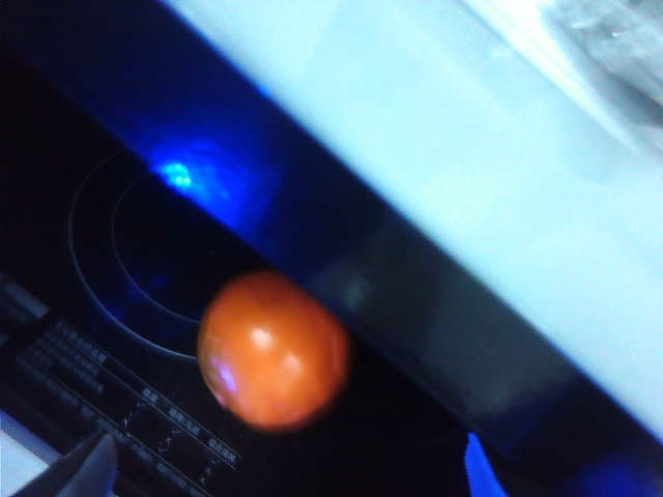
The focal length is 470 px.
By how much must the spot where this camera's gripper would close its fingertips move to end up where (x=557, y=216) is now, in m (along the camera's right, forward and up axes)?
(0.047, -0.013, 0.042)

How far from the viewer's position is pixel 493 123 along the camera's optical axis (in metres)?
0.09

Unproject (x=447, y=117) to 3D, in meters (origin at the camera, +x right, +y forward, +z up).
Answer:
(0.018, 0.077, 0.021)

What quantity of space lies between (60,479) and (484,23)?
0.391 ft

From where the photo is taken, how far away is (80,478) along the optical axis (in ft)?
0.26

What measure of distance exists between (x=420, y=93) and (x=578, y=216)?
38 millimetres

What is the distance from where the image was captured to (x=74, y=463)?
8.0 centimetres

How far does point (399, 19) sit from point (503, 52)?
1.27 inches

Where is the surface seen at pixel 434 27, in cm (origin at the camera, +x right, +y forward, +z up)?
(1.9, 9.1, 4.2)

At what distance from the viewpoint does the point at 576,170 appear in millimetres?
97

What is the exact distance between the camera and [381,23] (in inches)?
3.13

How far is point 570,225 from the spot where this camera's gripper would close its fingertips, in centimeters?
6.6

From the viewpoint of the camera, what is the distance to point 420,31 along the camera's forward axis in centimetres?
8.6

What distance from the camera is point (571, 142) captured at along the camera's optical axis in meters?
0.10

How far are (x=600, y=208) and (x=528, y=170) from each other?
22 mm

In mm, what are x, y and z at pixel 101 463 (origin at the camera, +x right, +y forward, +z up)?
(-42, 85, -39)

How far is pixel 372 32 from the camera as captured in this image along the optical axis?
0.08 m

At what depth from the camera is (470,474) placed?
3.74 inches

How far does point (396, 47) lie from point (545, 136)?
1.52 inches

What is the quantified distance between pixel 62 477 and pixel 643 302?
103mm
